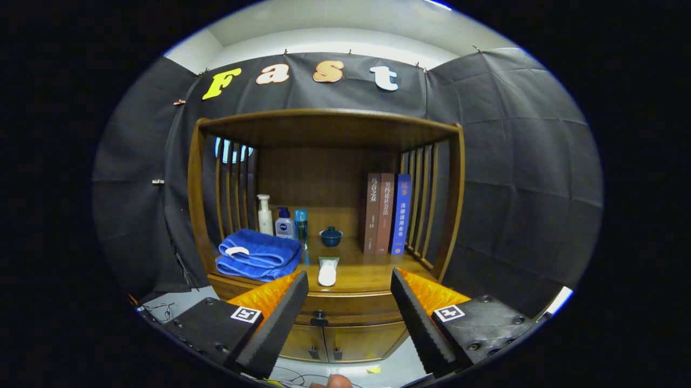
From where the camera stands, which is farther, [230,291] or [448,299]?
[230,291]

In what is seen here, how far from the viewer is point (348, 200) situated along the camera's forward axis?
0.63m

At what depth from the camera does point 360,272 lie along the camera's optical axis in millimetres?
385

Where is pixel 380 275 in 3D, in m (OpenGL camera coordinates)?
(0.070, -0.196, -0.372)

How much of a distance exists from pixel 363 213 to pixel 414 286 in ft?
1.41

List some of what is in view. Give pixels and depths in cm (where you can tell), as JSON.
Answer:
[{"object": "dark knob", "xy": [319, 314], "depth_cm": 28.2}, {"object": "drawer", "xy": [351, 312], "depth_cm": 30.0}, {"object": "white pump bottle", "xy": [264, 215], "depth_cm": 48.4}, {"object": "folded blue towel", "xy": [259, 254], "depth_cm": 32.9}, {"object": "person", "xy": [339, 381]}, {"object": "slim blue bottle", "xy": [300, 227], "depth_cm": 49.0}]

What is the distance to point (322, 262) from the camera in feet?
1.32

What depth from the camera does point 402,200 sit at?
18.39 inches

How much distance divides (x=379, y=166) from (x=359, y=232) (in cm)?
27.9

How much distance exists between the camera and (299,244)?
438 mm

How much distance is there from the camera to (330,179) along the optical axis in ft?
2.01

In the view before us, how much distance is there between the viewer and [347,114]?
0.27m

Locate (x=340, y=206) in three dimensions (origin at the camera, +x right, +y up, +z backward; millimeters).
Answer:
(-34, -23, -626)

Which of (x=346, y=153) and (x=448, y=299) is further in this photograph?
(x=346, y=153)

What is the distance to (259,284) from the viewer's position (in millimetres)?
288

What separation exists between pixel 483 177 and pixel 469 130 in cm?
32.6

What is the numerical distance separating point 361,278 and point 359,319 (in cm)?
11.4

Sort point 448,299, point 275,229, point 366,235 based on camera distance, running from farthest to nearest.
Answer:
1. point 275,229
2. point 366,235
3. point 448,299
